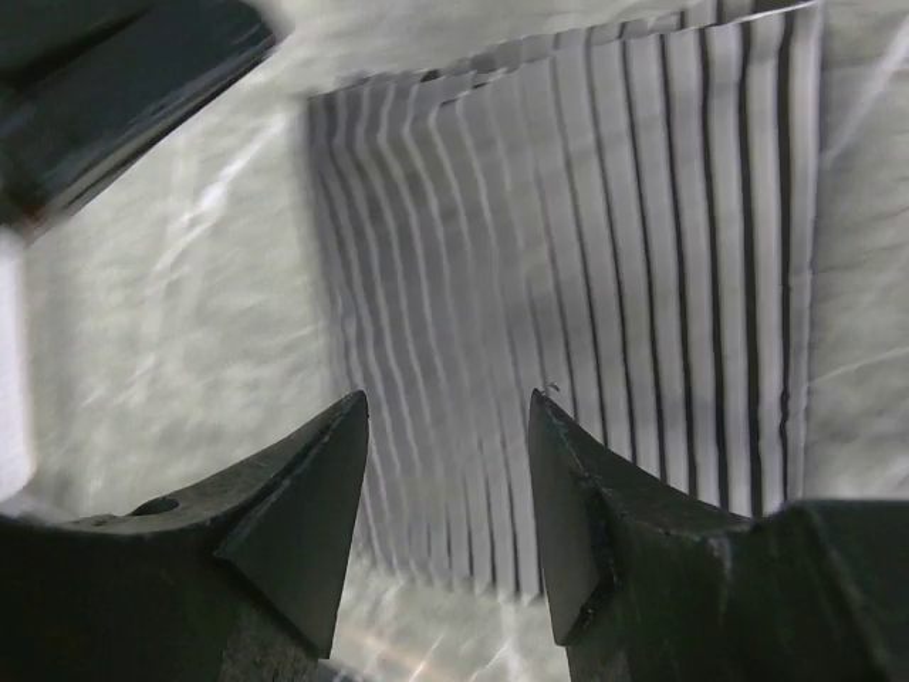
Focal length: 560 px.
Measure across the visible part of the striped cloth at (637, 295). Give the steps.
Actual span ≈ 20.6 cm
Opposite edges: (335, 336), (809, 272)
Apparent span = √((809 − 335)² + (336 − 272)²) = 478 px
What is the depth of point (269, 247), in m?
0.29
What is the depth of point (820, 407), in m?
0.19
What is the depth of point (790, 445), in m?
0.20
